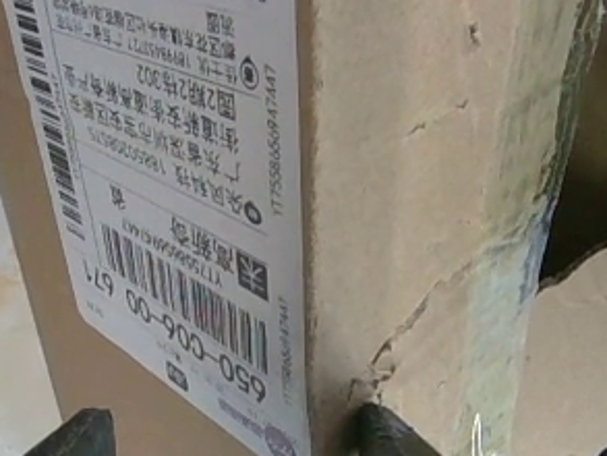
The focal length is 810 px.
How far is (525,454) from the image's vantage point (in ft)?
0.749

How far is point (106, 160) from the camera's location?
135mm

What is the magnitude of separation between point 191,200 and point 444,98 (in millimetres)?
39

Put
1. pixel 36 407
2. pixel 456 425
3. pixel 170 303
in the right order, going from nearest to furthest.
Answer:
pixel 170 303 → pixel 456 425 → pixel 36 407

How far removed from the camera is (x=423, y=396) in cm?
15.4

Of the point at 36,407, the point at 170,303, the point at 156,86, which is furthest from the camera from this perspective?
the point at 36,407

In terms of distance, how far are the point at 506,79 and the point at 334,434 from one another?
0.062m

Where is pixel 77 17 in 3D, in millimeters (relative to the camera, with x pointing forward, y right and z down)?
(123, -34, -31)

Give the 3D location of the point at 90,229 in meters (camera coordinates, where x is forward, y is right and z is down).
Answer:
(0.149, -0.040, 0.000)

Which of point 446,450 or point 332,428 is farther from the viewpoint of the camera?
point 446,450

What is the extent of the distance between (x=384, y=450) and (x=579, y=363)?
134mm

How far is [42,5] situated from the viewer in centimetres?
12.9

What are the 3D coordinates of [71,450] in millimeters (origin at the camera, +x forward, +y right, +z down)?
(114, -34, 33)

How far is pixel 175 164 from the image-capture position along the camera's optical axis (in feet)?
0.396

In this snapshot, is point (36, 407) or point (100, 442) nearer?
point (100, 442)

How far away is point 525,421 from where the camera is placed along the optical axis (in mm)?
220

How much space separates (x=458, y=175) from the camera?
132mm

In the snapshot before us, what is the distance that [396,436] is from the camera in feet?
0.409

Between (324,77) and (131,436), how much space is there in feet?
0.353

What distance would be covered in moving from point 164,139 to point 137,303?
40 millimetres

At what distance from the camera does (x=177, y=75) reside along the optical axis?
0.112 metres

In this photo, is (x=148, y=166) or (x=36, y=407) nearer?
(x=148, y=166)

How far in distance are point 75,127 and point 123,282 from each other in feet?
0.098
